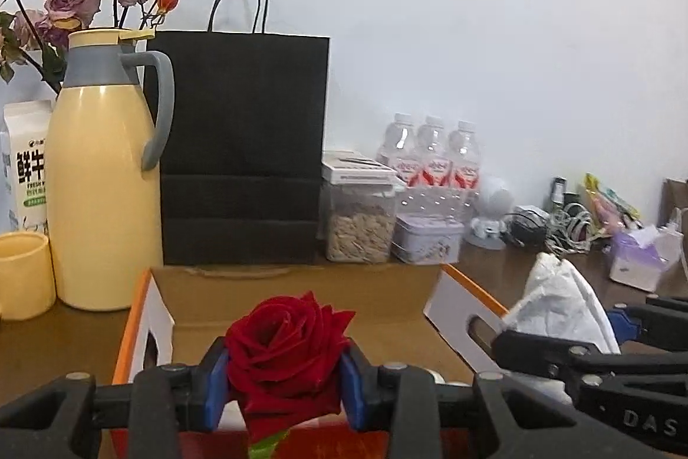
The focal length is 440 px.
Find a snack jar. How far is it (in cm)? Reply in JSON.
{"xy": [359, 212], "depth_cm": 64.0}
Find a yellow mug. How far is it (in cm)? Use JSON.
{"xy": [9, 276], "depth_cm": 41.2}
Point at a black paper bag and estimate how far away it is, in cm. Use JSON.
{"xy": [244, 153], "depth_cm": 60.0}
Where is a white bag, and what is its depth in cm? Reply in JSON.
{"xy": [560, 306], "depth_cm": 16.6}
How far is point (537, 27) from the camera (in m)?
0.71
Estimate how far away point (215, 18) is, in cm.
62.9
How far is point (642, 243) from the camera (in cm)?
61.2
